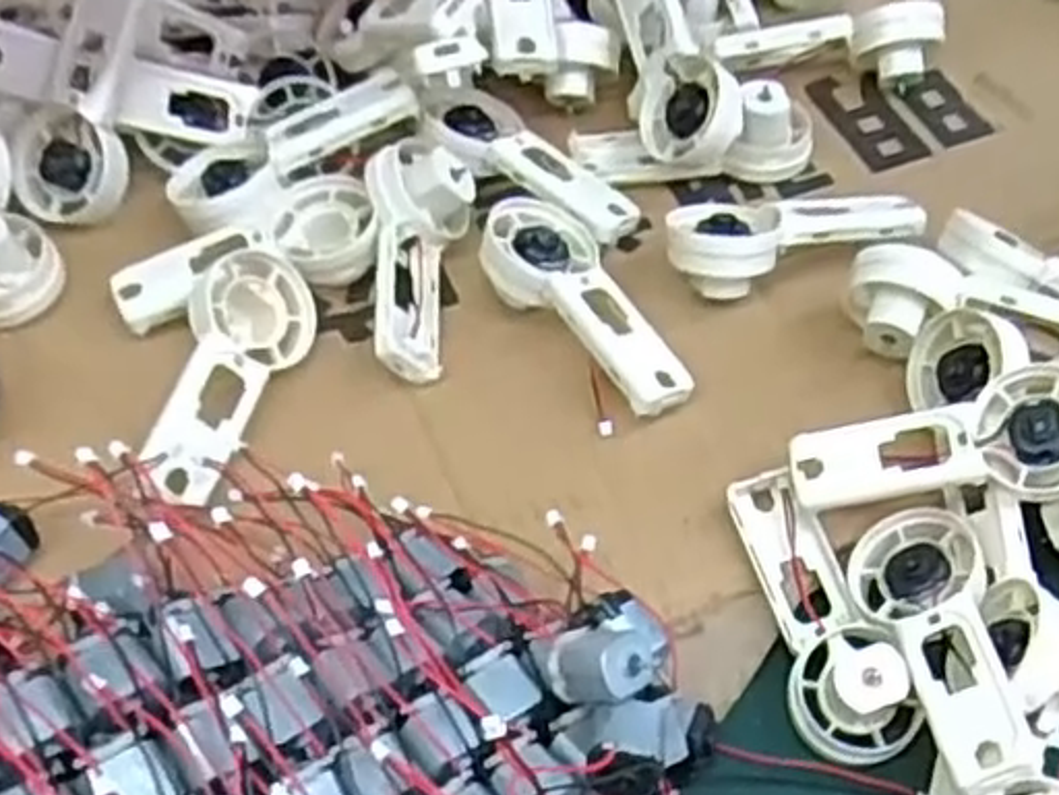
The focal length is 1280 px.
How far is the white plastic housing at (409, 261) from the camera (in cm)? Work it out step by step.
Endpoints: (415, 137), (429, 384)
True size ≈ 8.6 cm
Size in pixels = sqrt((429 - 415)^2 + (384 - 137)^2) = 247 px
Depth = focal length * true size / size in pixels = 1280 * 8.6 / 247 = 44.6 cm
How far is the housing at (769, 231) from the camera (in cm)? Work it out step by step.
Endpoints: (665, 245), (924, 234)
True size ≈ 9.1 cm
Size in pixels = sqrt((924 - 665)^2 + (245 - 234)^2) = 259 px
Depth = focal length * true size / size in pixels = 1280 * 9.1 / 259 = 45.0 cm
